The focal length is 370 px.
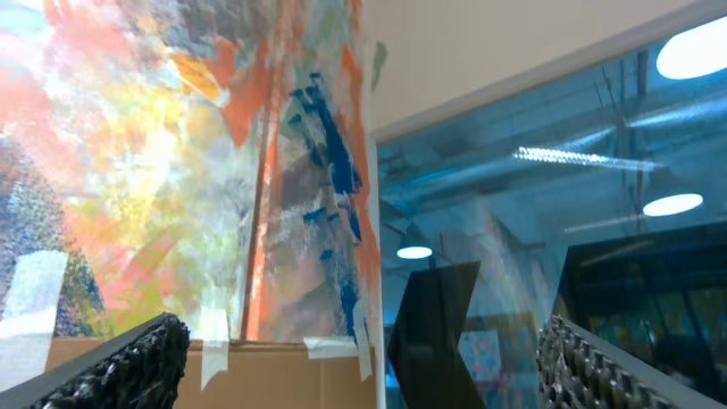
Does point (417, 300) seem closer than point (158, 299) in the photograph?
No

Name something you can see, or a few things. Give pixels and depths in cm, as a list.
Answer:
- painted wall [170, 170]: 62.6 cm

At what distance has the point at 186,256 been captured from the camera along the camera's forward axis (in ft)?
2.004

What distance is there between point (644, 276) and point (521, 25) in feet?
2.389

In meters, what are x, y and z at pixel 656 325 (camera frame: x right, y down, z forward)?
(0.560, 0.234, 0.705)

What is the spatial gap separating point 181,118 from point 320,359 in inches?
22.13

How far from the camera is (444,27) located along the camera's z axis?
1.180m

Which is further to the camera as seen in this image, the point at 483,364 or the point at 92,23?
the point at 483,364

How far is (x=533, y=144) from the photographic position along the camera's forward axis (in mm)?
941

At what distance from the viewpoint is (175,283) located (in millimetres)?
583

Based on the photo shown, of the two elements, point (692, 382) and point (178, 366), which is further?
point (692, 382)

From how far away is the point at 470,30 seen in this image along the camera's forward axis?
3.694ft

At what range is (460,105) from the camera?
3.557 ft

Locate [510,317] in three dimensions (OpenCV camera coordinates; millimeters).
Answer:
(334, 261, 851)

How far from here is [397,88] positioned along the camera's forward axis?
1222 millimetres

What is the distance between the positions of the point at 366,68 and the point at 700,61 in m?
0.908

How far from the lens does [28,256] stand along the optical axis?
1.471ft

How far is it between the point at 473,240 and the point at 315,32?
0.761 m
